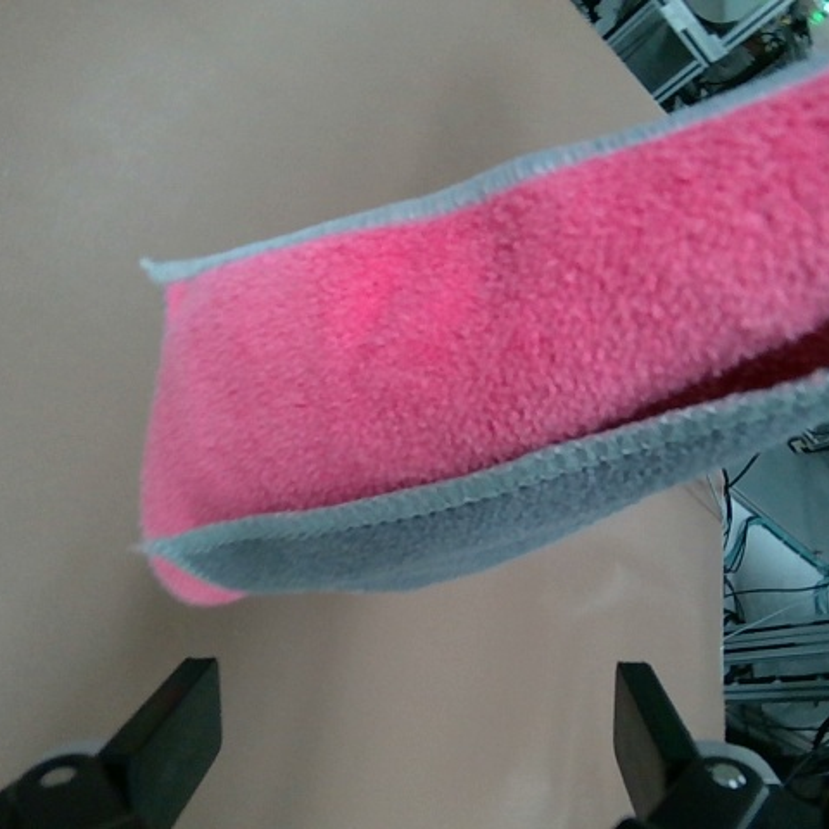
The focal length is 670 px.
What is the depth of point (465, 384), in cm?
11.9
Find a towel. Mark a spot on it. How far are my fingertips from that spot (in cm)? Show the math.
Where the fingertips would meet: at (420, 675), depth ≈ 16.4 cm
Towel: at (410, 389), depth ≈ 12.3 cm
Ahead = object depth − fingertip depth = 12.3 − 16.4 = -4.1 cm
Right of the fingertips ≈ 0.1 cm
Down from the fingertips ≈ -6.8 cm
Distance = √(ahead² + right² + down²) = √((-4.1)² + 0.1² + (-6.8)²) = 7.9 cm
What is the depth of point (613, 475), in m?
0.117
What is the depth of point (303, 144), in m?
0.707
